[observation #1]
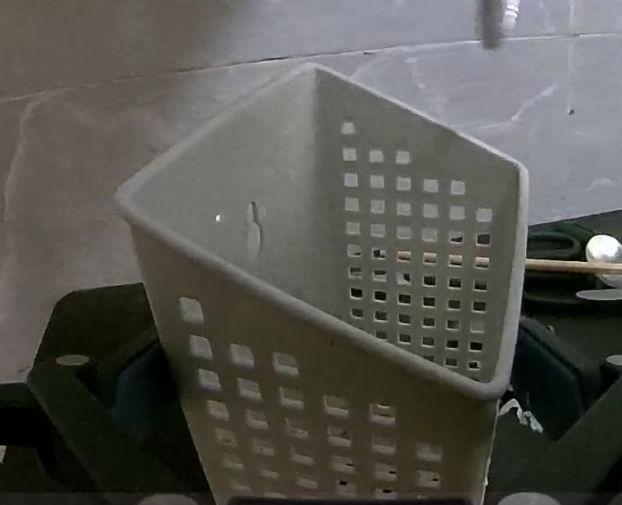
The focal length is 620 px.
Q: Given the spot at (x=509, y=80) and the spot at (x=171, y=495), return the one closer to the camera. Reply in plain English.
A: That would be the spot at (x=171, y=495).
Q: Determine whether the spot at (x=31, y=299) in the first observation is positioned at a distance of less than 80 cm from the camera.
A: Yes.
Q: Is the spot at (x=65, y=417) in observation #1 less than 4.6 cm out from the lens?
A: No.
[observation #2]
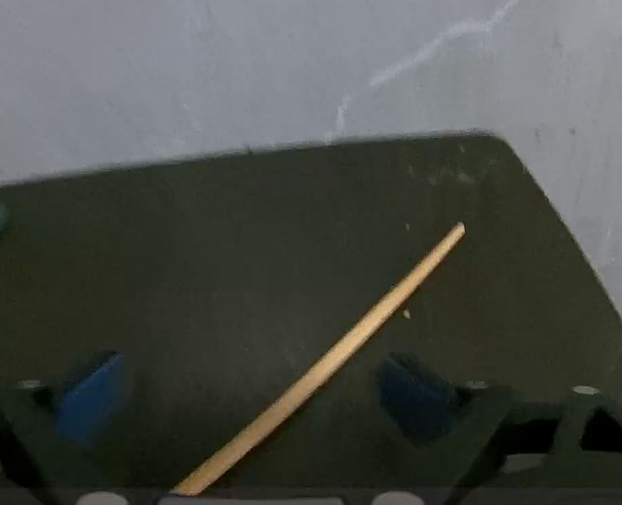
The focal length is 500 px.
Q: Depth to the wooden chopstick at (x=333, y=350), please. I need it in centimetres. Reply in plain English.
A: 18.8 cm, roughly.
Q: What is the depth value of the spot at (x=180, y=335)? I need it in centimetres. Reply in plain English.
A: It's 19.2 cm away.
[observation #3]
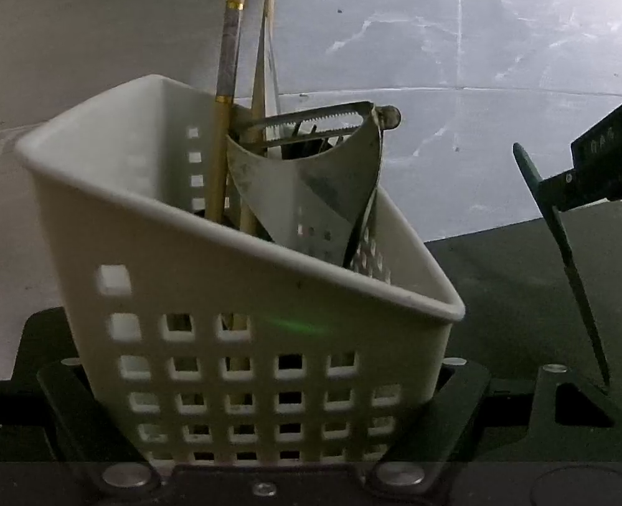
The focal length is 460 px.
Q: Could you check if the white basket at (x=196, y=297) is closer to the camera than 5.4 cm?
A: No.
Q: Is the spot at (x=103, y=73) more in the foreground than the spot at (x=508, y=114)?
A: Yes.
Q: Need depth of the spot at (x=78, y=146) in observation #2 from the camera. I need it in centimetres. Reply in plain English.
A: That's 26.3 cm.
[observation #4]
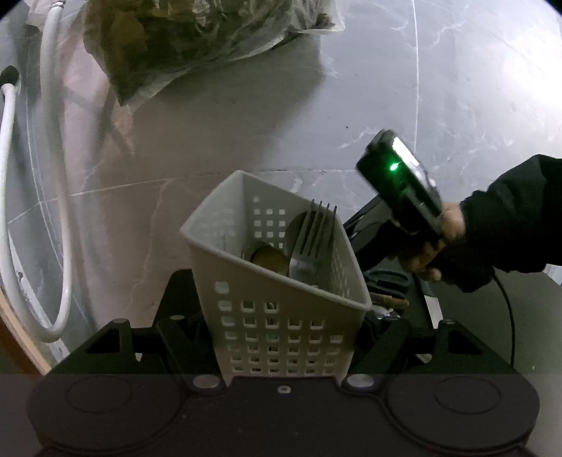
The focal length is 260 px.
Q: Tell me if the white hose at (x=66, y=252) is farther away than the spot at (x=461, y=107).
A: Yes.
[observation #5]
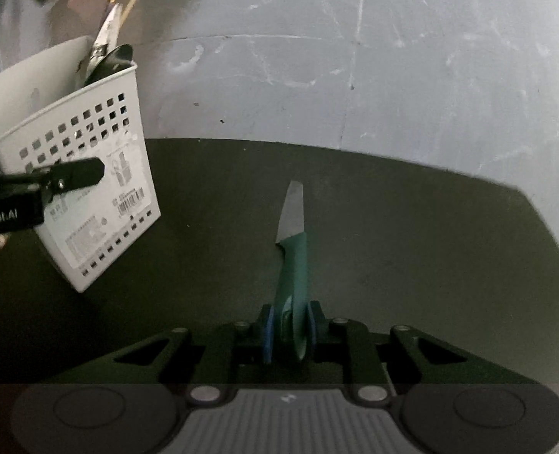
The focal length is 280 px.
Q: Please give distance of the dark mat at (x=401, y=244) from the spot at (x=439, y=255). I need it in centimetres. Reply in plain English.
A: Just about 3.7 cm.
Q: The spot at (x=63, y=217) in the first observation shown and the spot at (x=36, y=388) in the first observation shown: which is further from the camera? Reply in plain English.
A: I think the spot at (x=63, y=217) in the first observation shown.
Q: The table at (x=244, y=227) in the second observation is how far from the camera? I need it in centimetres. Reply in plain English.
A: 23.6 cm from the camera.
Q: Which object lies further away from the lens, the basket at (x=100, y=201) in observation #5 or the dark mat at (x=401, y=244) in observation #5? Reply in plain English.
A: The dark mat, by depth.
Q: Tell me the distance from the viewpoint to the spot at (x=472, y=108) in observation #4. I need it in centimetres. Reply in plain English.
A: Around 27.4 cm.
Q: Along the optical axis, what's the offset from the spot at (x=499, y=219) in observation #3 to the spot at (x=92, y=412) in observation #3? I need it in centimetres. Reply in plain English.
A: My estimate is -37.9 cm.
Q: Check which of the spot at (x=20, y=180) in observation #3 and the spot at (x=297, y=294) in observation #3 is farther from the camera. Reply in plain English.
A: That would be the spot at (x=20, y=180) in observation #3.
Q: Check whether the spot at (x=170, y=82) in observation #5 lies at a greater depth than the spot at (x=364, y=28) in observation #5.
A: Yes.
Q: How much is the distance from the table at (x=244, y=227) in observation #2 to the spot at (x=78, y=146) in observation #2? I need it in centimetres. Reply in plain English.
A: Close to 11.5 cm.
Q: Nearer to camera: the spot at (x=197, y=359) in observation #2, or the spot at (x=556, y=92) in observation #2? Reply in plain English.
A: The closer one is the spot at (x=197, y=359) in observation #2.
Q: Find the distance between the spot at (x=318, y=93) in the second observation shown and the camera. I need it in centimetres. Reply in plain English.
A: About 26.4 cm from the camera.
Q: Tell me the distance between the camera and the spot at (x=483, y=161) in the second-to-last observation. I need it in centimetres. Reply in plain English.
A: Roughly 31.1 cm from the viewpoint.
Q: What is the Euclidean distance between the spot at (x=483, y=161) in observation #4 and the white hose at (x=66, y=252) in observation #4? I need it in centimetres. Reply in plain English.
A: The distance is about 69.4 cm.
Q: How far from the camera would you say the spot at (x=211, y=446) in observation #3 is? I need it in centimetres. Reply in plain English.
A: Somewhere near 8.9 cm.
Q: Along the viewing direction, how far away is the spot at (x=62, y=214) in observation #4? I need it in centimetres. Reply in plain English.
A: Roughly 32.4 cm.
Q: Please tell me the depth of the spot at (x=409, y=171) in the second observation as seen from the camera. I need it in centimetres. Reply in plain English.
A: I'd estimate 26.6 cm.
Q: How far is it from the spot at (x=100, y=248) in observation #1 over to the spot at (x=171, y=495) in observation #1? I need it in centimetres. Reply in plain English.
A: The distance is about 36.8 cm.
